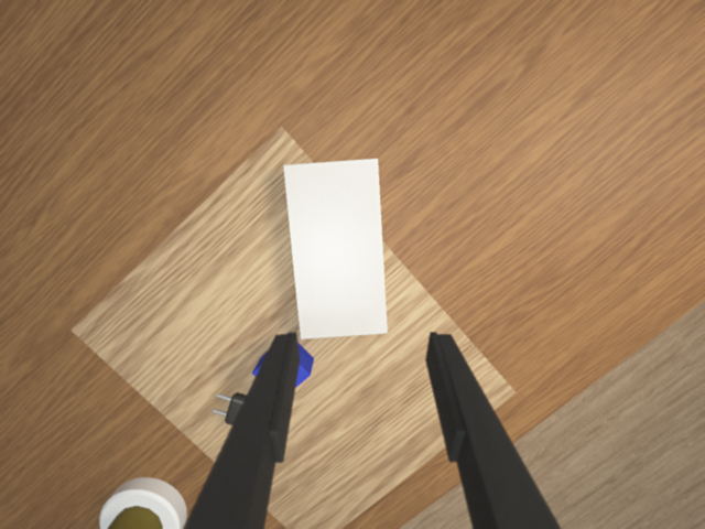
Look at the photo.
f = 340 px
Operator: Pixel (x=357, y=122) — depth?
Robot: 0.34 m from the camera.
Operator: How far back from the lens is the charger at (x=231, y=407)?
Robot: Estimated at 0.37 m.
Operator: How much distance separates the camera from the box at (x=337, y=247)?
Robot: About 0.34 m from the camera.
